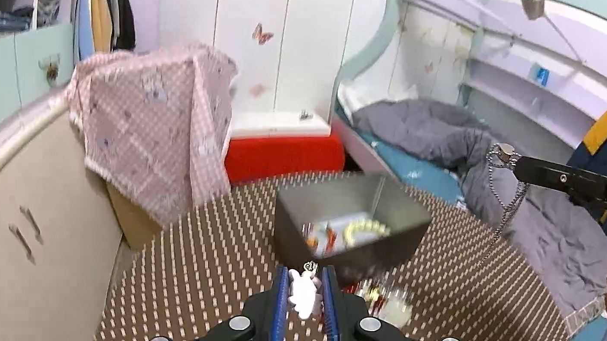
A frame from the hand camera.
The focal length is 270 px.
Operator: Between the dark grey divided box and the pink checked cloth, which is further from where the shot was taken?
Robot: pink checked cloth
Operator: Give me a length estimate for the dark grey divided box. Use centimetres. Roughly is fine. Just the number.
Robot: 17
